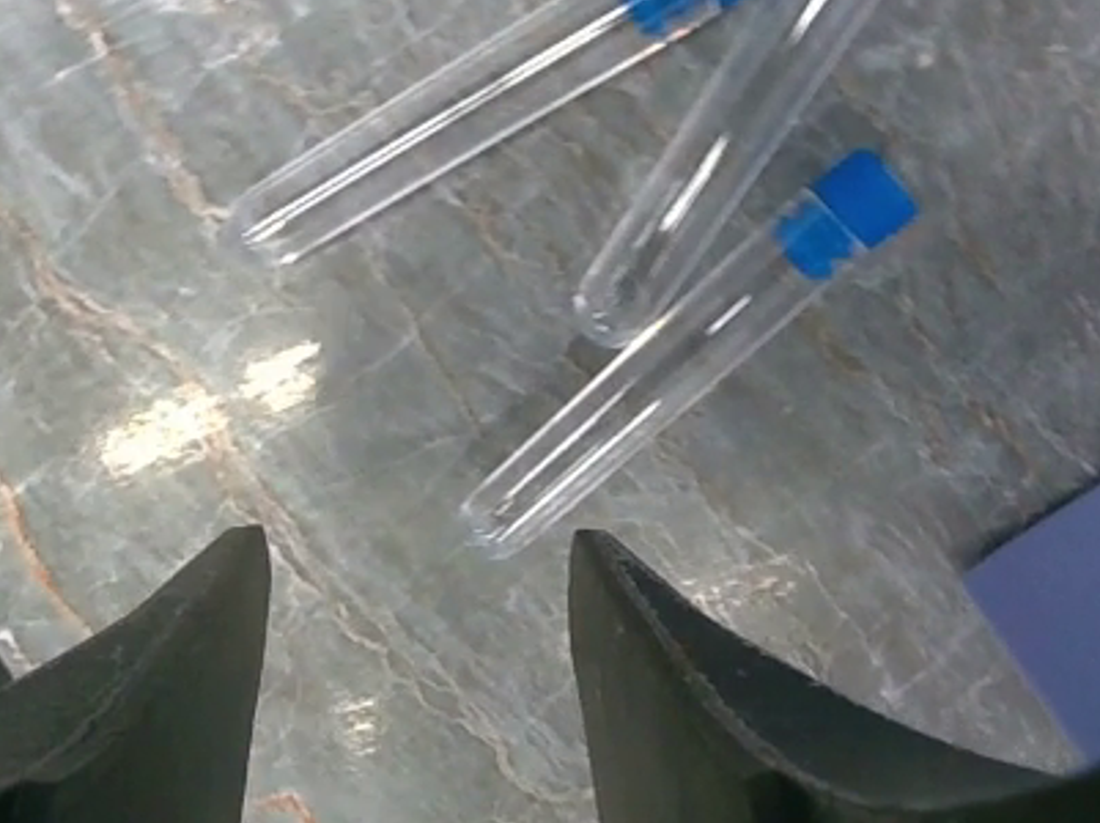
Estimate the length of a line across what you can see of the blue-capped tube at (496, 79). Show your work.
Physical size ~ 1.3 cm
Endpoints: (478, 49), (525, 127)
Apparent size = sqrt((525 - 478)**2 + (127 - 49)**2) = 91 px
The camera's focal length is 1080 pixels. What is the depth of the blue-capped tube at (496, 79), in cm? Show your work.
Depth = focal length * physical size / apparent size = 1080 * 1.3 / 91 = 15.4 cm
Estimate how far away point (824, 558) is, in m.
0.181
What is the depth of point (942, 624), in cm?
18.4
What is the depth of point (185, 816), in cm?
9.5
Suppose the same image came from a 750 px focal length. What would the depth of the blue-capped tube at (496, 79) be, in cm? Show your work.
Depth = focal length * physical size / apparent size = 750 * 1.3 / 91 = 10.7 cm
